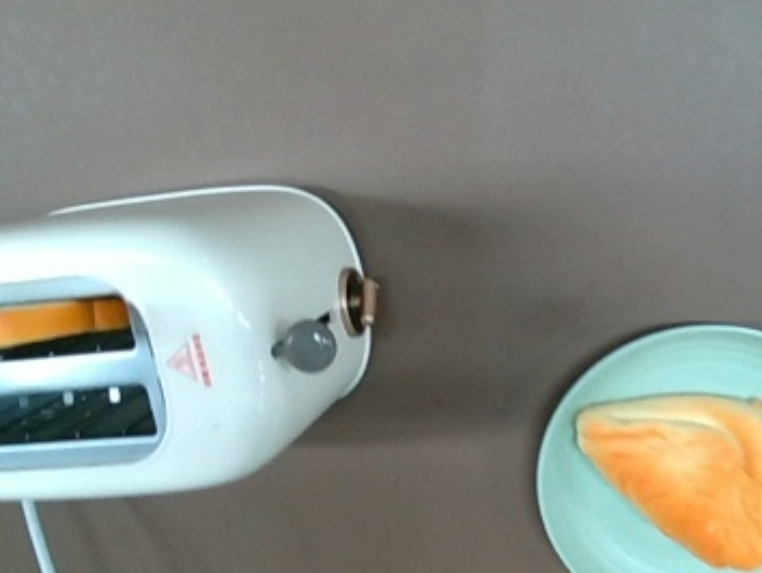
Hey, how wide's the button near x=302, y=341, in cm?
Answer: 2.4 cm.
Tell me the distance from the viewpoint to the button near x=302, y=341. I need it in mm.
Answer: 366 mm.
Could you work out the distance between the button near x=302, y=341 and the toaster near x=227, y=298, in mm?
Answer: 37 mm.
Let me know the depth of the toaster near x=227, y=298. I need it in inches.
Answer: 14.1 in.
